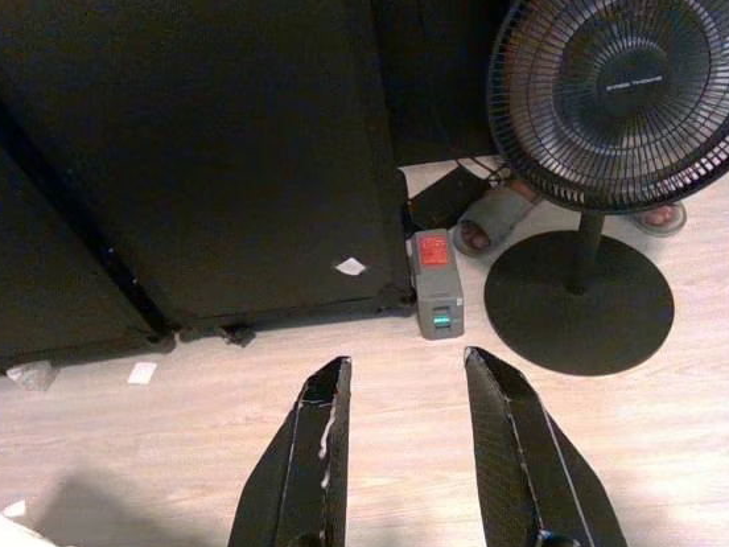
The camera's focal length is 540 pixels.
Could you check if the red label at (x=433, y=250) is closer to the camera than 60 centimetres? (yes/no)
no

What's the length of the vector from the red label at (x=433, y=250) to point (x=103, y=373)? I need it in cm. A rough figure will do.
roughly 68 centimetres

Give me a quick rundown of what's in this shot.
An open two-fingered gripper points over a light wood-look floor, with large black panels on the left, a small grey box in the middle, and a black fan in front of someone's sandaled feet on the right.

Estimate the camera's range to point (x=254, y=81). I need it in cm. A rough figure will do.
roughly 63 centimetres

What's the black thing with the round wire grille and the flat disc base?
It's a pedestal fan.

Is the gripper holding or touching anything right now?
No, nothing

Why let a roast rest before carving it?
Resting helps the meat hold on to its juices when it's cut.

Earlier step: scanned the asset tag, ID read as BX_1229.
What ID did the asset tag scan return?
BX_1229

